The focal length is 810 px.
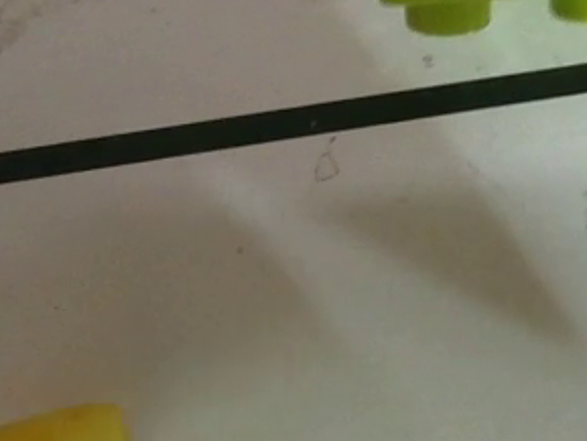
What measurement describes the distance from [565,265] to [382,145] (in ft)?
0.091

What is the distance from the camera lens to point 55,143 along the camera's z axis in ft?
0.343

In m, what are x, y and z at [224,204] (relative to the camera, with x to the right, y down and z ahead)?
(-0.008, -0.002, 0.103)

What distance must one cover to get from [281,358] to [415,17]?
4.5 centimetres

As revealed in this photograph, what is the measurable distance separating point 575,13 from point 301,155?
0.038 meters

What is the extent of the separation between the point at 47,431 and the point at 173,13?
5.1 centimetres

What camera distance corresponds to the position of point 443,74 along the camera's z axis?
10.1 cm

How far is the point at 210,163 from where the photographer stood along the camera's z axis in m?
0.103

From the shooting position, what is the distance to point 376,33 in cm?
10.2

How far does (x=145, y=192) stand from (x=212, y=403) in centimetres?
2.7

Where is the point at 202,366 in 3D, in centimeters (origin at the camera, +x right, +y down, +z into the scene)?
(-1.1, 1.8, 10.2)

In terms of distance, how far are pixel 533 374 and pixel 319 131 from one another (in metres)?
0.041

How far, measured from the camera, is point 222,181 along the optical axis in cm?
10.3

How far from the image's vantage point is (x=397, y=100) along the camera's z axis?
10.1 cm

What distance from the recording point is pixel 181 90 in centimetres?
10.3

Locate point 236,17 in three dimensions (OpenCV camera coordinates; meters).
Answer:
(-0.007, -0.026, 0.103)

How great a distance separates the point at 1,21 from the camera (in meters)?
0.105

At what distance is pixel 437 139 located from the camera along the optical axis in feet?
0.331
